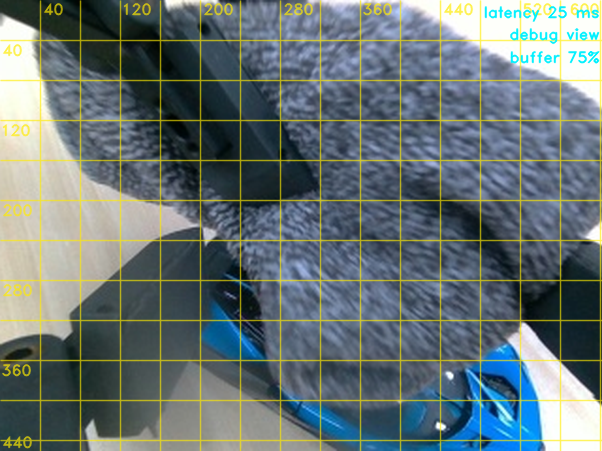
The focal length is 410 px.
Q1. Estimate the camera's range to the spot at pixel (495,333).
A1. 3.4 inches

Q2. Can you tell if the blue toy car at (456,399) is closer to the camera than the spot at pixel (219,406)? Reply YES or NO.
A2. YES

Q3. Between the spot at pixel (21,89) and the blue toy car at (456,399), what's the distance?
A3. 12.5 inches

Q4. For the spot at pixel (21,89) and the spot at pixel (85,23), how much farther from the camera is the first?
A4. 8.5 inches

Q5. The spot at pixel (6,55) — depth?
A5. 11.9 inches

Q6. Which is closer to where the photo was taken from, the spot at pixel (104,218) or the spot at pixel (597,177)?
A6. The spot at pixel (597,177)

